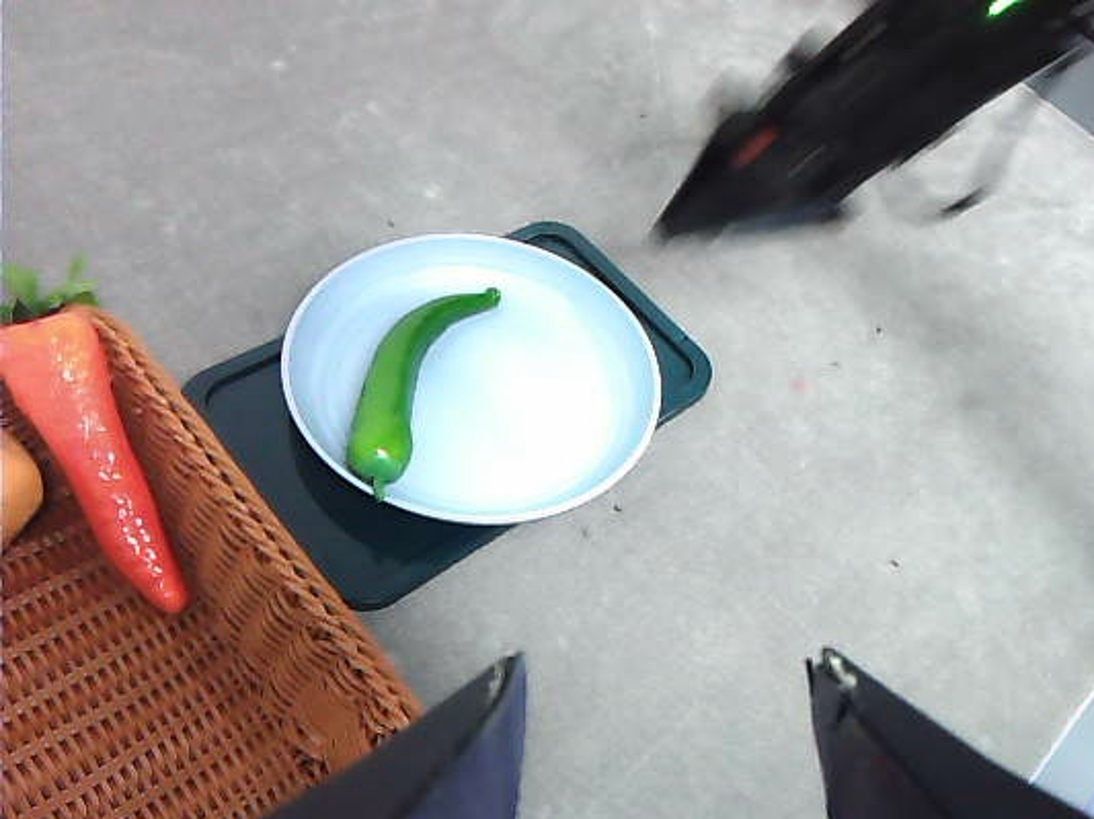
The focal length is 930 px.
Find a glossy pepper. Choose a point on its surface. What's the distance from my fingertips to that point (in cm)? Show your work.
Where the fingertips would meet: at (671, 682), depth ≈ 13.3 cm
Glossy pepper: at (52, 358), depth ≈ 39.7 cm
Forward = object depth - fingertip depth = 39.7 - 13.3 = 26.4 cm
Right of the fingertips ≈ -26.3 cm
Down from the fingertips ≈ -8.4 cm
Distance = √(forward² + right² + down²) = √(26.4² + (-26.3)² + (-8.4)²) = 38.2 cm
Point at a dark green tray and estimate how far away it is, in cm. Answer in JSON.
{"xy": [376, 553], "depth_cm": 45.6}
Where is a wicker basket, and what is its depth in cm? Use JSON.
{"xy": [157, 729], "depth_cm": 38.6}
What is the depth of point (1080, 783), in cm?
49.2
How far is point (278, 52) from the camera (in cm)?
63.0
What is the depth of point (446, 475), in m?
0.489
